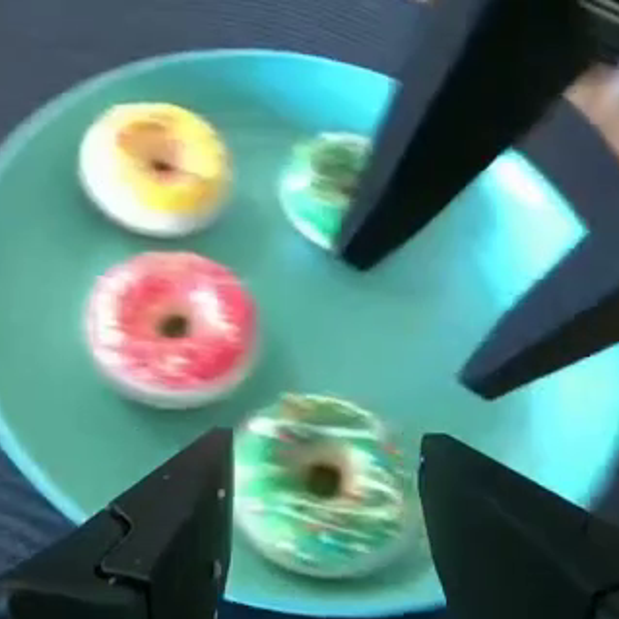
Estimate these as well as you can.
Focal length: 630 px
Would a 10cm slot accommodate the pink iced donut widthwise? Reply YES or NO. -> YES
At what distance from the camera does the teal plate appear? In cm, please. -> 20.7
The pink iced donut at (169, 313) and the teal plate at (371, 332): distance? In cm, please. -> 6.7
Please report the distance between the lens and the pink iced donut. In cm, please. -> 18.1
